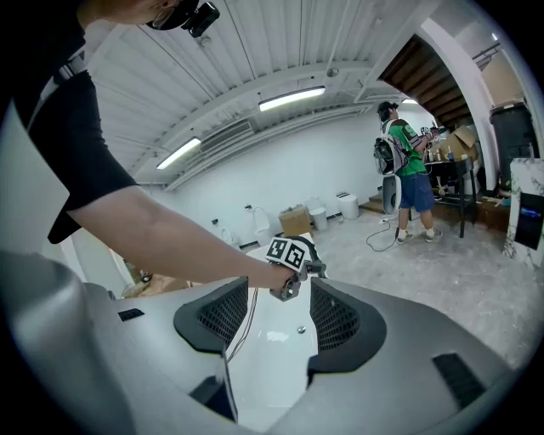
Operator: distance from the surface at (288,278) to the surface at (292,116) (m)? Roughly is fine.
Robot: 3.82 m
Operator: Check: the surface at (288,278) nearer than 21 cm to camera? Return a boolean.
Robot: false
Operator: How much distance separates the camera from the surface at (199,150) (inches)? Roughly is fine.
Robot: 111 in
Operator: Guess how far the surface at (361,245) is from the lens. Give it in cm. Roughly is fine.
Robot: 167 cm
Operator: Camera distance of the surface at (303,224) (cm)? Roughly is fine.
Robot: 260 cm
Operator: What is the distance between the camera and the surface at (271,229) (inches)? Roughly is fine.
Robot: 127 in
